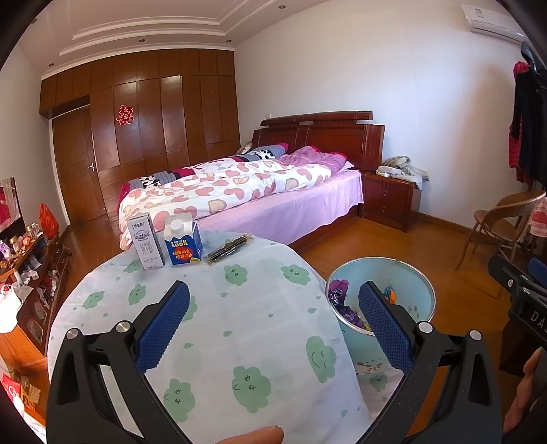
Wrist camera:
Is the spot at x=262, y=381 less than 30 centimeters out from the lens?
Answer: yes
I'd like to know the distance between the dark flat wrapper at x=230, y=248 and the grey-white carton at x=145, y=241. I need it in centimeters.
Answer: approximately 20.1 centimeters
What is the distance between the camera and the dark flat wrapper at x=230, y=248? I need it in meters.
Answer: approximately 0.479 meters
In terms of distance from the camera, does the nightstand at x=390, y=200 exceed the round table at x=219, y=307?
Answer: yes
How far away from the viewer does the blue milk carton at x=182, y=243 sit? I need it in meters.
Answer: approximately 0.444 meters
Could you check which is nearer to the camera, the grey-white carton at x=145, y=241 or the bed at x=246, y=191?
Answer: the grey-white carton
